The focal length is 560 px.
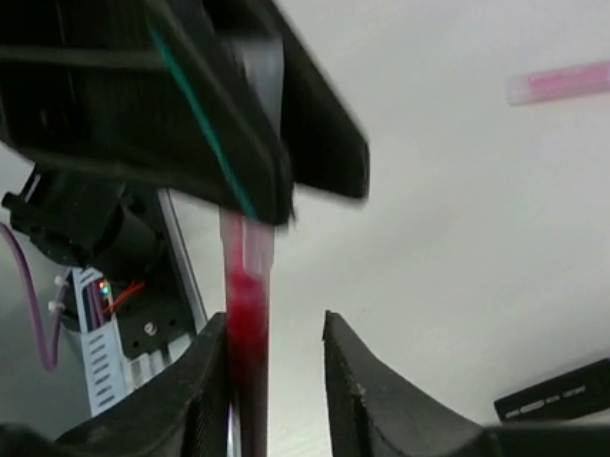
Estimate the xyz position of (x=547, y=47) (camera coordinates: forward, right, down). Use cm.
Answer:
(47.0, 20.0, -14.8)

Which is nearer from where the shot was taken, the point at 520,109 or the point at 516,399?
the point at 516,399

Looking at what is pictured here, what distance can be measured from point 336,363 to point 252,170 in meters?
0.046

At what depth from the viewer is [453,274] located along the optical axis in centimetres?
40.9

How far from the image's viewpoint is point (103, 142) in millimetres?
116

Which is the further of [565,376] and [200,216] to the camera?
[200,216]

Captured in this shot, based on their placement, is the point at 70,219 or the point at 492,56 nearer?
the point at 70,219

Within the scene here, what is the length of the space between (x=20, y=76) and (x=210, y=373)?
0.075m

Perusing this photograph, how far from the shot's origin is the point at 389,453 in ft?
0.202

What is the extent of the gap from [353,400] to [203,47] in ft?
0.198

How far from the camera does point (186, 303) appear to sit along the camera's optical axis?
19.11 inches

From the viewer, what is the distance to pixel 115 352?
49.9 centimetres

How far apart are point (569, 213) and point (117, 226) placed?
354mm

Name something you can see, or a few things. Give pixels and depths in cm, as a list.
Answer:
- black pen (589, 387): 32.7 cm
- pink pen (577, 82): 43.7 cm

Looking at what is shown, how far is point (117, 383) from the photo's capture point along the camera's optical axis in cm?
48.1

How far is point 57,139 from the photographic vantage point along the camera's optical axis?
12.2 cm

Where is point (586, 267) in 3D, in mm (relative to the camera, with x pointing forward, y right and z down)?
(375, 187, 26)

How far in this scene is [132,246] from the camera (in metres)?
0.488
